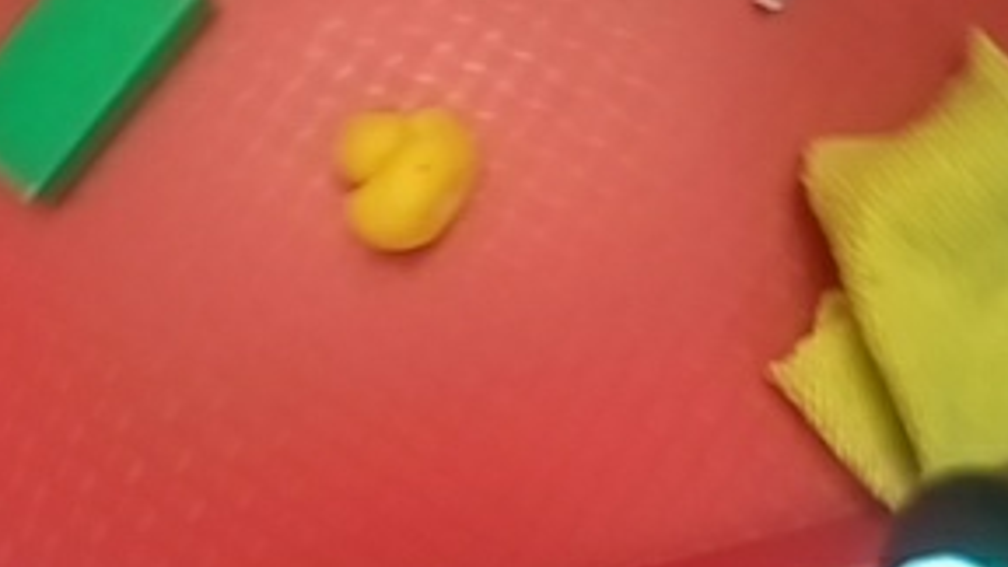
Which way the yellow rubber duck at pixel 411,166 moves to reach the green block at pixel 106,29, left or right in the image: left.
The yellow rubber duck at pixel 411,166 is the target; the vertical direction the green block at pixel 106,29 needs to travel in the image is down.
